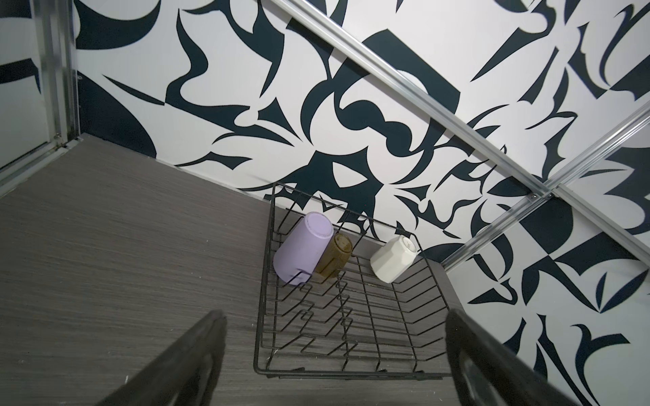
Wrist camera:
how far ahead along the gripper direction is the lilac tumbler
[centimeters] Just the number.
26.6
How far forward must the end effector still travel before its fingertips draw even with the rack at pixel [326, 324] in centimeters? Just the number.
24.1
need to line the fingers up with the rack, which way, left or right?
left
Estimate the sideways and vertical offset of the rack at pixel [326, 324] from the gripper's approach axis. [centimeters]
1.1 to the left; 34.4 down
